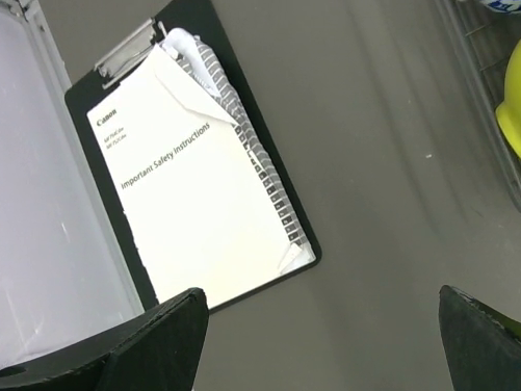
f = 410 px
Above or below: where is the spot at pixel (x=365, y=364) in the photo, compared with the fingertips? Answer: below
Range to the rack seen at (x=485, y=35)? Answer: 31.9 cm
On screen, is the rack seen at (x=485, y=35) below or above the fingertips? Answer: above
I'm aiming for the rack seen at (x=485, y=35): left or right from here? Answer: right
